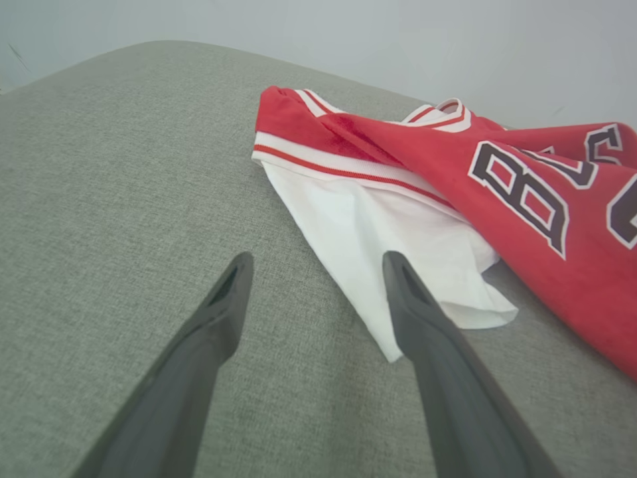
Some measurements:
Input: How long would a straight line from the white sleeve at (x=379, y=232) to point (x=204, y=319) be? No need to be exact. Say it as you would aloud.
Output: One hundred two millimetres.
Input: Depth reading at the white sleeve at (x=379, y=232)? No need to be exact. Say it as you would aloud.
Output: One hundred fifty-nine millimetres.
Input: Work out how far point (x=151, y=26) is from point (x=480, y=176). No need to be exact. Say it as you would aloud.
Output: Six hundred fifty-eight millimetres.
